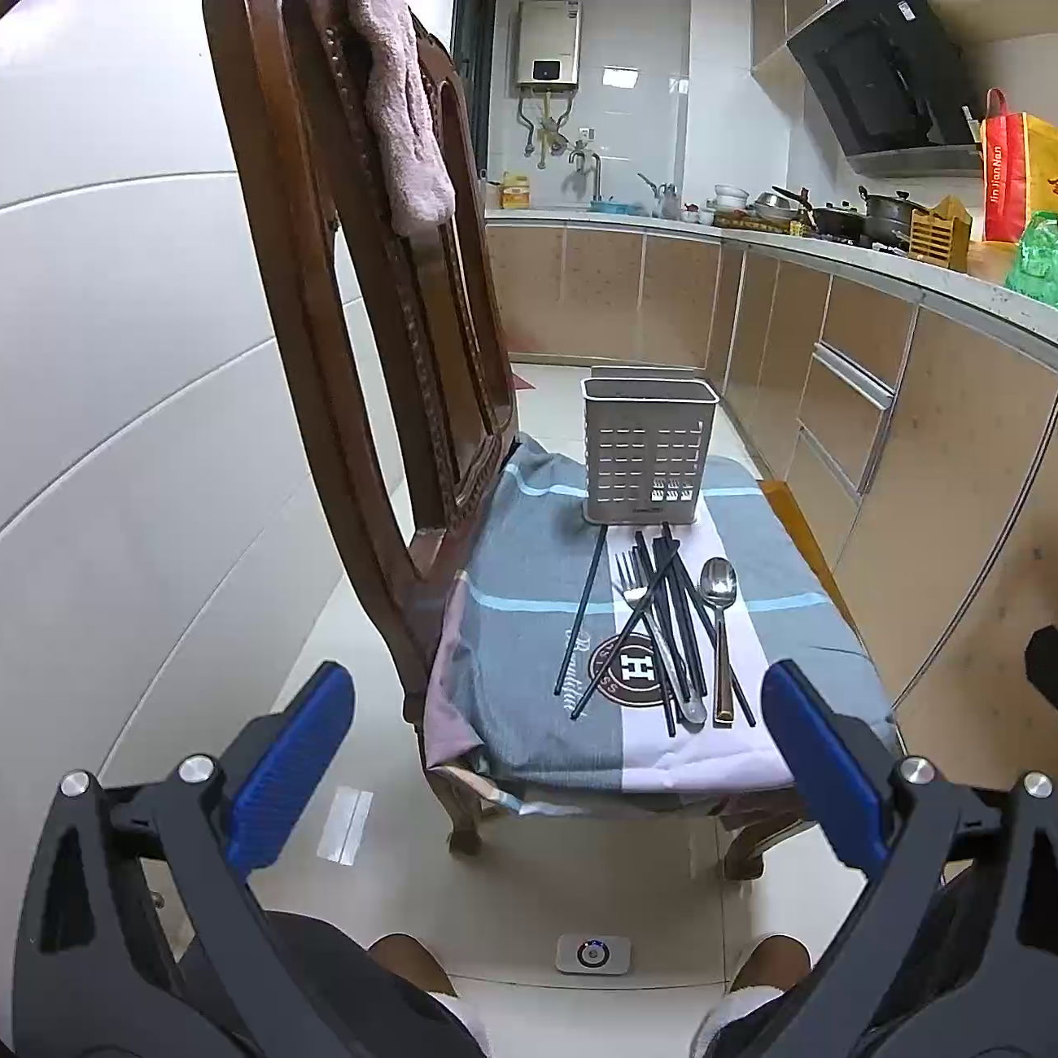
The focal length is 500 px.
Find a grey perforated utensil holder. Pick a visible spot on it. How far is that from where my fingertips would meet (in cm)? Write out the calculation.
Where the fingertips would meet: at (554, 657), depth ≈ 13.1 cm
Grey perforated utensil holder: at (649, 448), depth ≈ 53.1 cm
Ahead = object depth - fingertip depth = 53.1 - 13.1 = 40.0 cm
Right of the fingertips ≈ 10.1 cm
Down from the fingertips ≈ -11.8 cm
Straight-line distance = sqrt(ahead^2 + right^2 + down^2) = sqrt(40.0^2 + 10.1^2 + (-11.8)^2) = 42.9 cm
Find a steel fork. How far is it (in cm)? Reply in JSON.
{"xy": [632, 579], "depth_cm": 50.3}
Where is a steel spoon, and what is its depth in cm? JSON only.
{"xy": [720, 599], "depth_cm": 47.0}
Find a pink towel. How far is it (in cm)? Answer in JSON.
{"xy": [407, 123], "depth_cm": 26.8}
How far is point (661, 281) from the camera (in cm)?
216.5
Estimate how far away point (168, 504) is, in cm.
52.1
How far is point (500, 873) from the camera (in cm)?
58.5
